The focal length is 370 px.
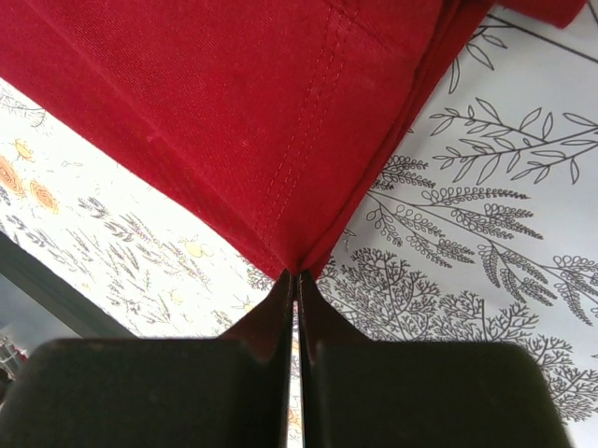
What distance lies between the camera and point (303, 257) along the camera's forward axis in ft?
0.478

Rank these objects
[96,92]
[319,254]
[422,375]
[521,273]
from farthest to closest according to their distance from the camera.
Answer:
[96,92] → [319,254] → [521,273] → [422,375]

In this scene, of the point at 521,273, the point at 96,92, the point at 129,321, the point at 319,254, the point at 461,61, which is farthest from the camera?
the point at 129,321

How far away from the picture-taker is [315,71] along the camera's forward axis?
0.108 metres

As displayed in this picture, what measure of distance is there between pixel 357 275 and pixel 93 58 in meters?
0.141

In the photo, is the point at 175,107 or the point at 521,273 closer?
the point at 521,273

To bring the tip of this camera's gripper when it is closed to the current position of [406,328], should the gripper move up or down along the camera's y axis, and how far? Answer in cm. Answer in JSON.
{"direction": "down", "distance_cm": 2.3}

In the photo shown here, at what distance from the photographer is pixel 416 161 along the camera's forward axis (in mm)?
111

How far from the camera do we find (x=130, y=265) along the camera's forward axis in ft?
0.824

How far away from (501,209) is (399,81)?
0.047m

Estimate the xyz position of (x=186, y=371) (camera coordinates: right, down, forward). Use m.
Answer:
(-0.010, 0.013, 0.032)

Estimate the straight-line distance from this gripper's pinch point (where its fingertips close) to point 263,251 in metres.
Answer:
0.023

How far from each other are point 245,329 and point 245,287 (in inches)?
4.49

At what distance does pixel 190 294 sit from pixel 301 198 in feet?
0.424

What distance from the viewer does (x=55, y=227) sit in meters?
0.278

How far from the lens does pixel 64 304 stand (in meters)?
0.385

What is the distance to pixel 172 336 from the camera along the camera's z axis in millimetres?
292

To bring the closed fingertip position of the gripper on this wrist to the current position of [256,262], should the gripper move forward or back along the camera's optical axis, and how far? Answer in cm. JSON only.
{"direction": "forward", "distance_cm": 2.2}

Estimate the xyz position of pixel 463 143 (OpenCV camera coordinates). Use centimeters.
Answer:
(4.6, -2.4, 10.1)

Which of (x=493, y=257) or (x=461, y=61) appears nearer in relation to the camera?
(x=461, y=61)

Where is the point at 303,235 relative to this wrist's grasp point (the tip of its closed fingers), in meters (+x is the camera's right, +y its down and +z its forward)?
(0.003, -0.016, -0.004)

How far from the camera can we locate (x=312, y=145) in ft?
0.406

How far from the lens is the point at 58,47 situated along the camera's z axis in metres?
0.159

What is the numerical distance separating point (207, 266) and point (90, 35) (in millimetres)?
119

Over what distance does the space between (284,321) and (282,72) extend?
7.5cm

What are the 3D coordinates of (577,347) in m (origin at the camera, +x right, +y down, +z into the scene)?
(0.092, 0.039, 0.119)

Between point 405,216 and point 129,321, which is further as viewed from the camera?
point 129,321
